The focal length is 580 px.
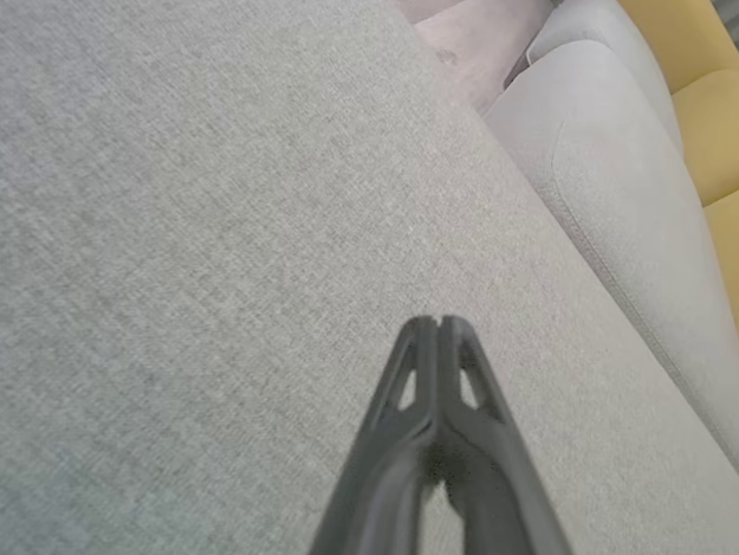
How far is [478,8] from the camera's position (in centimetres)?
196.2

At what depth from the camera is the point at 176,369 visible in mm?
148

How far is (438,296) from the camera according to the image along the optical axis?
0.234 m

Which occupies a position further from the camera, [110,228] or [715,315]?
[715,315]

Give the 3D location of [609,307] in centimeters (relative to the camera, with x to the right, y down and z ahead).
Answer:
(17.4, 2.1, 40.2)

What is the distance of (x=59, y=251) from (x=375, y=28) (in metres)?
0.239

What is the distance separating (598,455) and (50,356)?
0.236m

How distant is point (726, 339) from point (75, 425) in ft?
2.800

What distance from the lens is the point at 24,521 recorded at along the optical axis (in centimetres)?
11.6

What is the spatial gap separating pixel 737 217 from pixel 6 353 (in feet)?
5.254

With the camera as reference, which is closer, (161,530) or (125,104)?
(161,530)

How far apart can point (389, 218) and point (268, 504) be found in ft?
0.410

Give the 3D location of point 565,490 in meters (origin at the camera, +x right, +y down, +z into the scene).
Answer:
(0.083, 0.090, 0.235)

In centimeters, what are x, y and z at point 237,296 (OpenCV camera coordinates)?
(-3.7, 0.5, 16.9)

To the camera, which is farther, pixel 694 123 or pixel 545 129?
pixel 694 123

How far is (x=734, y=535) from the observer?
35.9 centimetres

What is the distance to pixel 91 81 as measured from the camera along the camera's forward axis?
0.169 metres

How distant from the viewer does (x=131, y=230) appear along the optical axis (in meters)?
0.157

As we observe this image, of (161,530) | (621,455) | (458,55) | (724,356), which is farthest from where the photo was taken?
(458,55)

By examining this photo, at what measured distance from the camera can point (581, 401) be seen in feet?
0.922

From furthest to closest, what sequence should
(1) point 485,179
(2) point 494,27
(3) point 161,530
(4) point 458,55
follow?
(2) point 494,27, (4) point 458,55, (1) point 485,179, (3) point 161,530

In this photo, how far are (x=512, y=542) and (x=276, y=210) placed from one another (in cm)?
14.9

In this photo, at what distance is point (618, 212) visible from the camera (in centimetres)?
64.7
